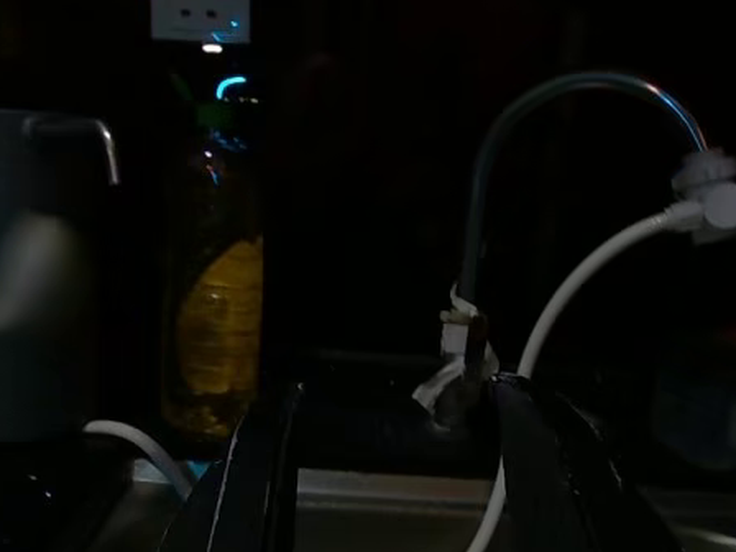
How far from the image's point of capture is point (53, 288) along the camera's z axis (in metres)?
0.47

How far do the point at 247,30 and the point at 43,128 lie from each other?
19.5cm

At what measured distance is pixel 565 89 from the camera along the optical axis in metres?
0.47

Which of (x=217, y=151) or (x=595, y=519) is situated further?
(x=217, y=151)

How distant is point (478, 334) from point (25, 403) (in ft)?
1.12

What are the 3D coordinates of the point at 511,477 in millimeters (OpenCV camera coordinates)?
(22, 30, 99)

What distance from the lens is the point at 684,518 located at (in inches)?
20.91

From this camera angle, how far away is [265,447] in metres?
0.08

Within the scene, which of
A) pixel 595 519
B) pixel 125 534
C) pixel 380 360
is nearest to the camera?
pixel 595 519

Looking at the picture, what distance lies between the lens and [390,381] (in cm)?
60.0

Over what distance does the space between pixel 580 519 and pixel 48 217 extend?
0.46 m

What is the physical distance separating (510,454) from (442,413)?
0.46 meters

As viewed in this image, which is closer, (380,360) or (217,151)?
(217,151)

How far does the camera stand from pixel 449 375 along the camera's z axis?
0.52 m

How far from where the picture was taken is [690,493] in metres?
0.54

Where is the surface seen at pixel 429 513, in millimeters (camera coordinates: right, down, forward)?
(48, 185, 511)

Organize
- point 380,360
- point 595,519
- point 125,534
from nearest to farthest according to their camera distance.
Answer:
point 595,519 → point 125,534 → point 380,360

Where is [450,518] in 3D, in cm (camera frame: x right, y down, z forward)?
(6.4, 18.8, 51.1)

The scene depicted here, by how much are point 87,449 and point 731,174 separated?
49.5cm

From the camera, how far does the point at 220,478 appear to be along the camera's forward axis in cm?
7.8

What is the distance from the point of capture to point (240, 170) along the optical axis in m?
0.51

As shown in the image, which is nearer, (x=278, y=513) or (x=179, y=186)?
(x=278, y=513)

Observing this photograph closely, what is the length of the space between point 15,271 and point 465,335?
335 millimetres
